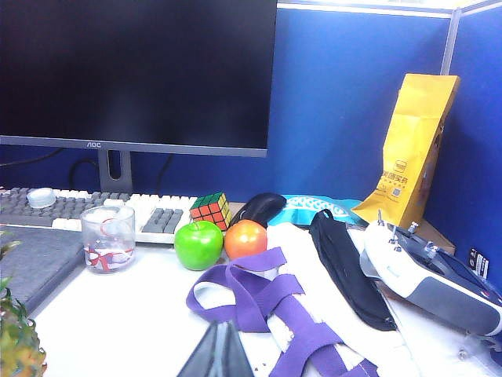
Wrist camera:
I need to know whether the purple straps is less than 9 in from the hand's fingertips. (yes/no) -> no
